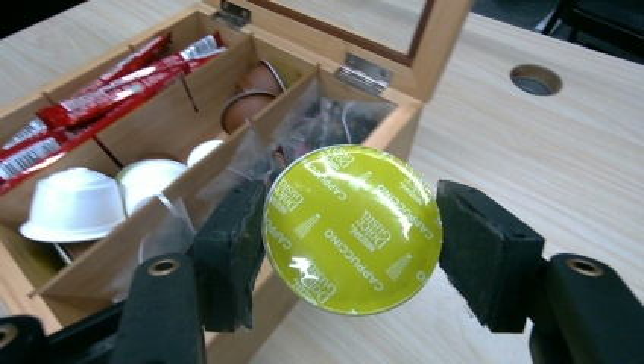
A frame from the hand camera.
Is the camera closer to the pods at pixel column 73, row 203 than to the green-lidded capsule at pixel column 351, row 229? no
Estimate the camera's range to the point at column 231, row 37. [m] 0.281m
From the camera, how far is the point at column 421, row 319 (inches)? 8.2in
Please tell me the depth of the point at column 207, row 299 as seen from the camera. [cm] 6.7cm
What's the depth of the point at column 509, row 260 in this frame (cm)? 6.4cm
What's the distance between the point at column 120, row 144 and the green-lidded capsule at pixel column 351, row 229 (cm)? 20.4cm
